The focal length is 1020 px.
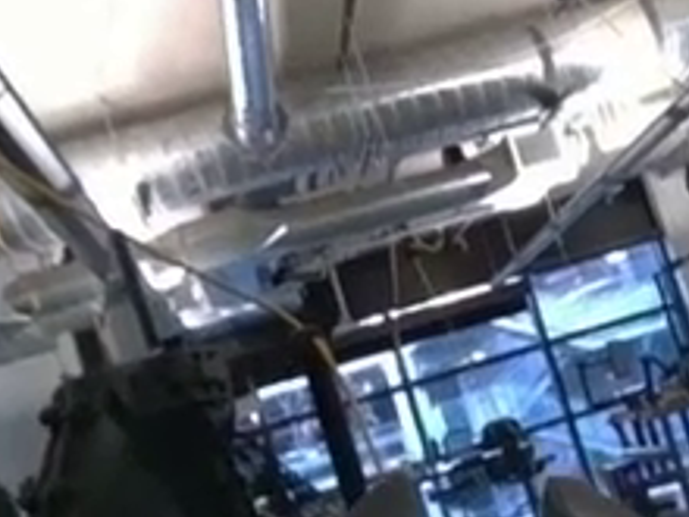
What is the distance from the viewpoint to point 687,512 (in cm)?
508.7

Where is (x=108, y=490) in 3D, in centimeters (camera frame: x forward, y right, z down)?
(57.8, -13.5, 13.3)

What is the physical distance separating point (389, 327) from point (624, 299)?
4.179ft

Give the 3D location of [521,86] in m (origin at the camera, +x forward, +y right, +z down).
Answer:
(4.714, 0.817, -0.779)

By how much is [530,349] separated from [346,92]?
68.18 inches

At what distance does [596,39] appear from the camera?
4.696 meters

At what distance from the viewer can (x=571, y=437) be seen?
5.213 meters

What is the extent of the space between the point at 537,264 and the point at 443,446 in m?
1.112

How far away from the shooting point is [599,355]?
17.471 ft

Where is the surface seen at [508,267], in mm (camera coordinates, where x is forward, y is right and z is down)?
(5468, 891, 59)

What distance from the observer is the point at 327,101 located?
4551 mm

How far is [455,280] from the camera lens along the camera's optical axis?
5.465 m

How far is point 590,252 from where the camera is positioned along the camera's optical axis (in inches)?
216.34

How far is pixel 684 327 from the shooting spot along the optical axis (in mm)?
5340

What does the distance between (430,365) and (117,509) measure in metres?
4.799

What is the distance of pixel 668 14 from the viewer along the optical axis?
4.661 meters

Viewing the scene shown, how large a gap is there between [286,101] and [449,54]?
0.764m
